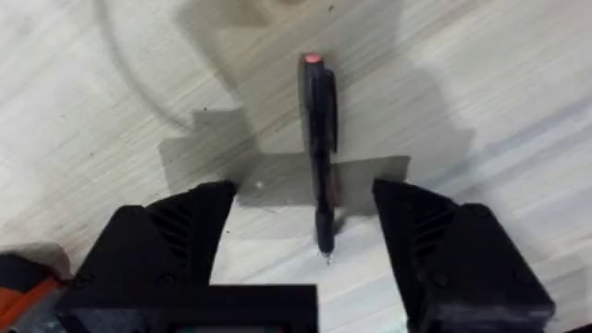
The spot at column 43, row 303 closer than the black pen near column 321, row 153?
no

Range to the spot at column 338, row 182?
It's 20.6 centimeters away.

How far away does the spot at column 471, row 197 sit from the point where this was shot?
That's 21.8 centimeters.

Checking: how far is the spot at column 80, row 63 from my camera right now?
It's 16.2 centimeters away.

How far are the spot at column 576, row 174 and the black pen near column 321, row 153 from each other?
~16.5 centimeters

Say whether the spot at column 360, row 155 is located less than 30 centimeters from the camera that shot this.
yes

